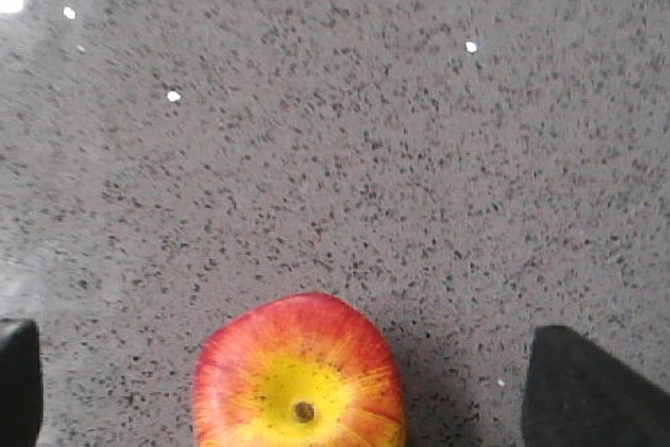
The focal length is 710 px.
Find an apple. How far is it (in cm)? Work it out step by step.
Pixel: (298, 399)
Endpoints: (198, 446), (398, 379)
Size in the image = √((398 − 198)² + (446 − 379)²) = 211 px
Real size ≈ 6.1 cm
Depth = focal length × real size ÷ size in the image = 710 × 6.1 ÷ 211 = 20.5 cm
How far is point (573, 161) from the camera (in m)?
0.304
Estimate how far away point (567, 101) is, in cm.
31.4
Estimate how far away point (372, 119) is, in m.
0.314
